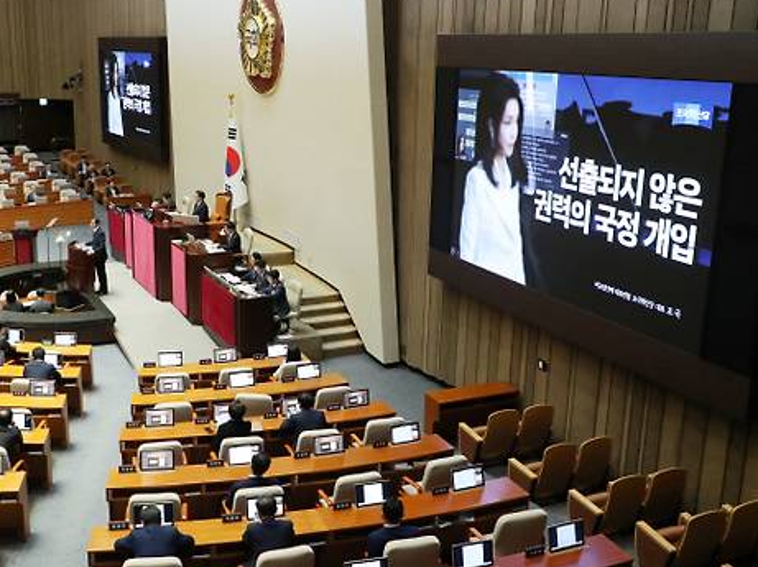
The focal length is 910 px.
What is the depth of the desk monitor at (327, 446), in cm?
825.4
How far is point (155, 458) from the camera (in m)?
7.973
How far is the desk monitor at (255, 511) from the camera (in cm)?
697.7
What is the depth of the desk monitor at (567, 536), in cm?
640.8
